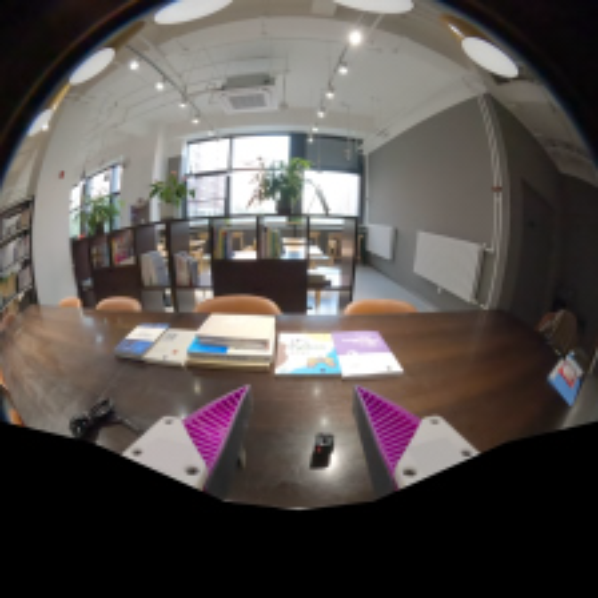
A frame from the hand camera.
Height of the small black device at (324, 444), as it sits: 0.055 m
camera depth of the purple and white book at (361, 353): 0.744 m
